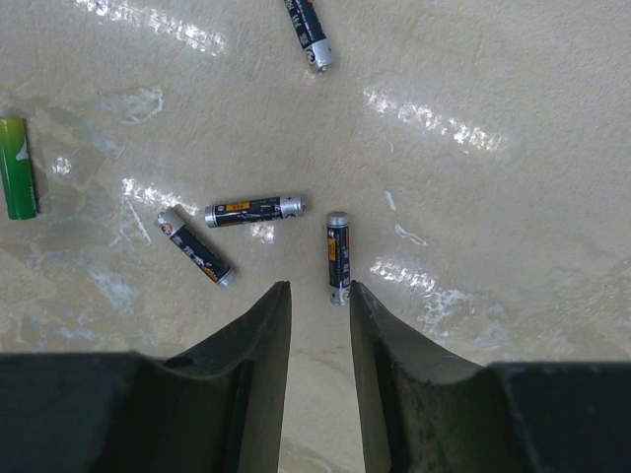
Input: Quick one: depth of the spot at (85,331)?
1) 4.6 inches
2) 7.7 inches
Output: 2
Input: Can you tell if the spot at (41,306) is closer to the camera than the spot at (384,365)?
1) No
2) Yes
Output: 1
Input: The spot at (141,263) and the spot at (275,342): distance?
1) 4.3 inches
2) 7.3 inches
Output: 1
